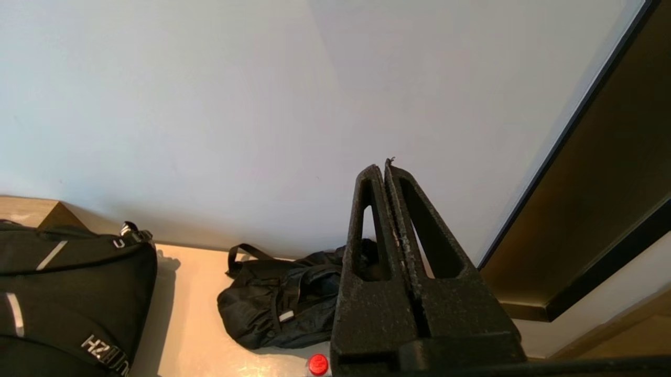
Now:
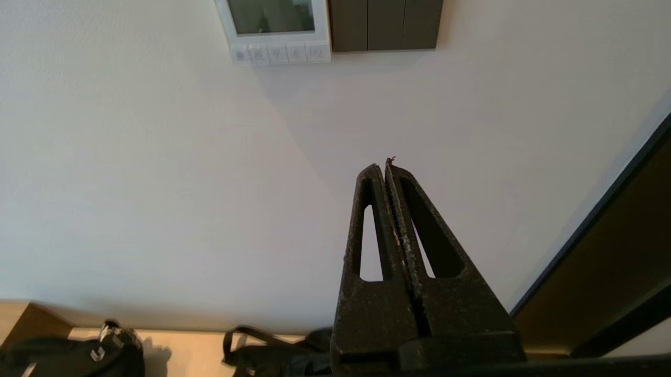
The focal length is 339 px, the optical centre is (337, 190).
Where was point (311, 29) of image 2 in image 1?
out of view
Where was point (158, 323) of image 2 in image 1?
[169, 236]
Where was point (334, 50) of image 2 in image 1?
out of view
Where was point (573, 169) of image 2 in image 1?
[558, 90]
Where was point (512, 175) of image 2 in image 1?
[505, 91]
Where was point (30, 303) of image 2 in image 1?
[59, 203]
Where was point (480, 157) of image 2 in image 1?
[478, 70]
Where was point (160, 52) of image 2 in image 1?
out of view
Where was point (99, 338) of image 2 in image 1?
[120, 234]
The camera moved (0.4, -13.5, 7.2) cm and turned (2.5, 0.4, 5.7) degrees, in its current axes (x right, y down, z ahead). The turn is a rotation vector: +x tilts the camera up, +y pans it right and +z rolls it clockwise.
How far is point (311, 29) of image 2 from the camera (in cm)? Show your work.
Same point in image 1: out of view, so can't triangulate
Depth by eye ≈ 31.8 cm
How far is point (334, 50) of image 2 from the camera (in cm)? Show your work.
Same point in image 1: out of view, so can't triangulate
Depth by eye ≈ 33.7 cm
